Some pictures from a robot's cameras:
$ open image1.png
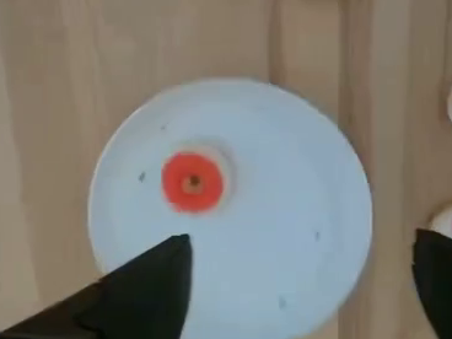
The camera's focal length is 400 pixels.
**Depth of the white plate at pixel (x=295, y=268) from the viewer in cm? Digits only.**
29.7

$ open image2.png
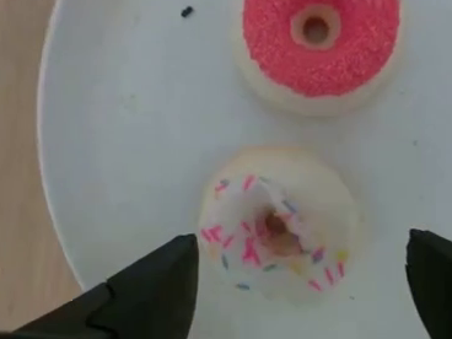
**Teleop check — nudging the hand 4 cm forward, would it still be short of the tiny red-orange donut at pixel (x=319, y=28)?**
no

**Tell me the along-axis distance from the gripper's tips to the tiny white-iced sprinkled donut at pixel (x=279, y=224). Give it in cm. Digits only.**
1.3

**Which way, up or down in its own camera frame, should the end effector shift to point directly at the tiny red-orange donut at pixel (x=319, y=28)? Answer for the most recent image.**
up

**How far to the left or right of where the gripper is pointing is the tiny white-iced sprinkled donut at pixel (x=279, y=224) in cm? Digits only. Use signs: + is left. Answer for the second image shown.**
0.5

